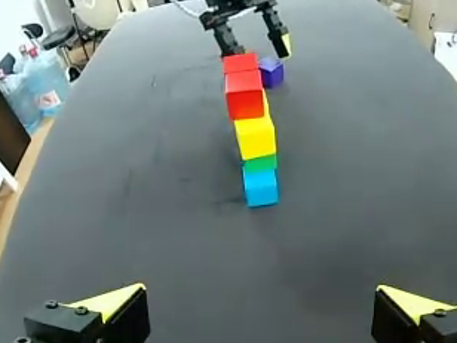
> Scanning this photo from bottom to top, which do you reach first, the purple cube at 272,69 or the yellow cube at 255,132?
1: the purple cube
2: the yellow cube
2
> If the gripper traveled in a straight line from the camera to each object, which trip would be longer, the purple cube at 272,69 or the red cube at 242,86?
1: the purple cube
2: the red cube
1
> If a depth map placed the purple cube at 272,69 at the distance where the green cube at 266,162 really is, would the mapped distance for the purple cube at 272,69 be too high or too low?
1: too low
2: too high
1
